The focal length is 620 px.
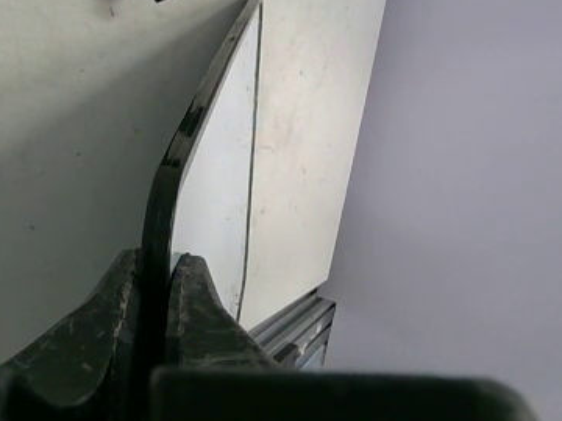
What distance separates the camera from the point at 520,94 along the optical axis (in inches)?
31.14

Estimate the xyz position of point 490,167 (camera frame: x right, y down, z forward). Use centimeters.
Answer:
(25.7, -5.4, 80.8)

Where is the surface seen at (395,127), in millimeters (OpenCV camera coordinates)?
(147, -110, 834)

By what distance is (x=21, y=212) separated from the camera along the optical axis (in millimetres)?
212

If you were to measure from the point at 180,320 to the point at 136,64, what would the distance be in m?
0.19

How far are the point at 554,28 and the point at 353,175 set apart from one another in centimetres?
29.2

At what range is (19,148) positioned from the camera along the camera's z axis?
8.00 inches

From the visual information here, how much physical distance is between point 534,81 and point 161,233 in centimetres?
75.1

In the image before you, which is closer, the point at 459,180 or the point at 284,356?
the point at 284,356

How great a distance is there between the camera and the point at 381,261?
85.6cm

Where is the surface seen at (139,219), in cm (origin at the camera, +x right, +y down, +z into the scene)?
(-7.0, 0.4, 29.9)

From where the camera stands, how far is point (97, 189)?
25.6cm

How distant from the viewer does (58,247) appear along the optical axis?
0.782 feet

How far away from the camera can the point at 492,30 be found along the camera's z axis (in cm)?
79.3

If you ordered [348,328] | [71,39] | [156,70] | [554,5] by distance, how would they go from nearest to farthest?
[71,39]
[156,70]
[554,5]
[348,328]

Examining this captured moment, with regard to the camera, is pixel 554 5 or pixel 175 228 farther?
pixel 554 5

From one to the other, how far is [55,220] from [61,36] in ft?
0.23

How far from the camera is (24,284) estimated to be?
0.22 metres

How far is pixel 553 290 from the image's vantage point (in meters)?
0.80

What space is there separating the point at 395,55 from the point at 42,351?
79.6 centimetres

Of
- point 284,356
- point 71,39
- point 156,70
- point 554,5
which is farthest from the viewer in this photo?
point 554,5

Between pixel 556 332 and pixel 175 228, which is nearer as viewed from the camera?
pixel 175 228

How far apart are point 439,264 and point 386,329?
0.376ft
